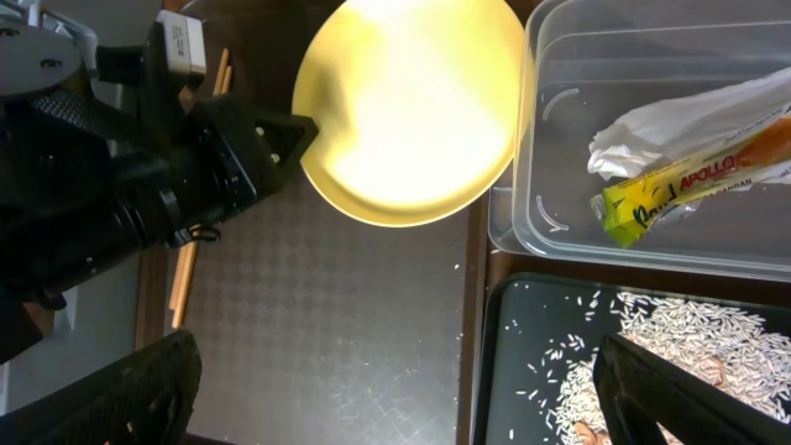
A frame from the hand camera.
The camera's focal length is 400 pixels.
Sideways distance, fingertips to the black tray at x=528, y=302? Answer: Right: 9.7 cm.
Range to the black tray? Answer: 28.9 cm.
